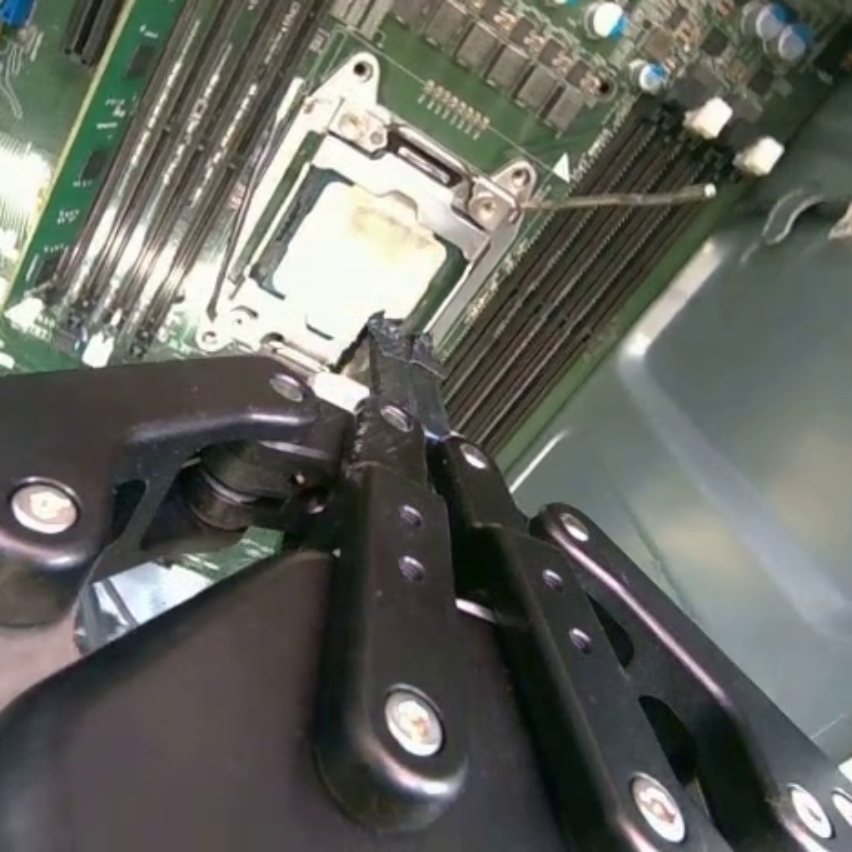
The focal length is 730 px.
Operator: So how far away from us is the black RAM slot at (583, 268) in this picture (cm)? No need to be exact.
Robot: Roughly 23 cm.
